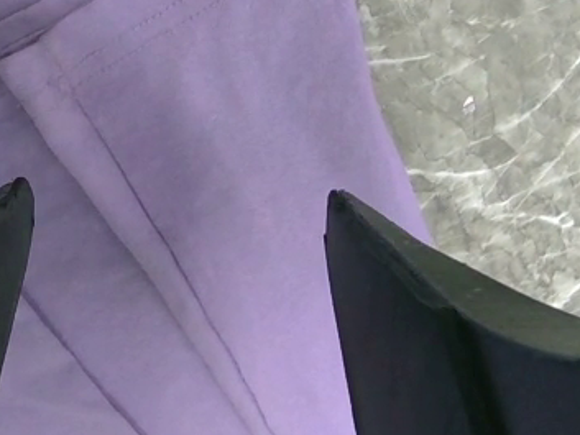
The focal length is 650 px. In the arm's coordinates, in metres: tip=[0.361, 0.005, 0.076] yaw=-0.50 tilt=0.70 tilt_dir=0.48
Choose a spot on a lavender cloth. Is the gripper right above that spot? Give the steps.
Lavender cloth: at (170, 81)
Spot straight below the gripper: (102, 125)
Error right in the picture ≈ 0.021 m
Error up in the picture ≈ 0.013 m
Picture right, in the arm's axes = (cos(yaw), sin(yaw)) = (cos(-0.50), sin(-0.50)) = (0.878, -0.479)
Picture up, in the arm's axes = (-sin(yaw), cos(yaw)) = (0.479, 0.878)
Move = error right × picture right + error up × picture up = 0.021 × (0.878, -0.479) + 0.013 × (0.479, 0.878) = (0.025, 0.001) m
Goal = tip + move = (0.361, 0.005) + (0.025, 0.001) = (0.386, 0.006) m
Distance to move = √(0.025² + 0.001²) = 0.025 m
Lined up (within 0.02 m)? 0.025 ≥ 0.02, so no
